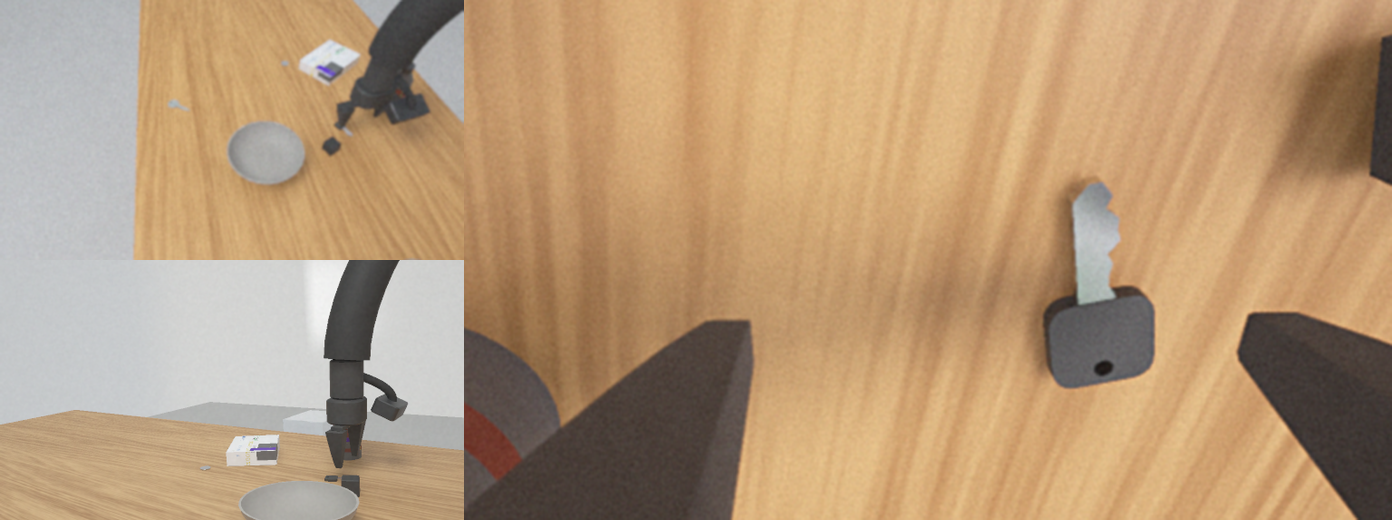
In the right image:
aim check on the key at x=1096, y=305, tolerance 5cm
Write 1 for yes and 0 for no.
=> 1
Along the gripper's pointing direction, how far is the fingertip plane from the key at x=1096, y=305? Roughly is fine.
=> 2cm
